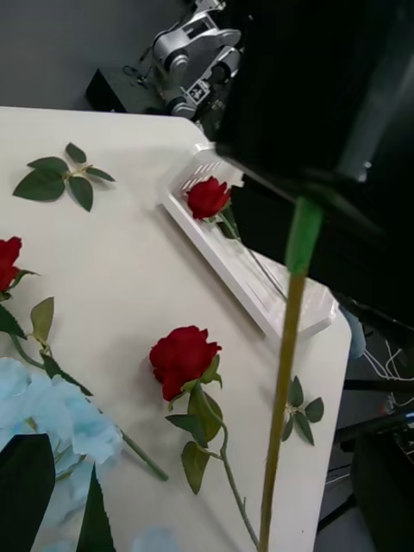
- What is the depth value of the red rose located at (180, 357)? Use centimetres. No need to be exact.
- The camera is 37 cm from the red rose located at (180, 357).
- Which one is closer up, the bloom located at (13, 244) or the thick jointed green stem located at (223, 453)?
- I'd say the bloom.
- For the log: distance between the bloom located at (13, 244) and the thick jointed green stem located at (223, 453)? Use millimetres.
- Estimated: 321 mm.
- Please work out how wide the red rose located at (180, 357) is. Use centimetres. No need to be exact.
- 8 cm wide.
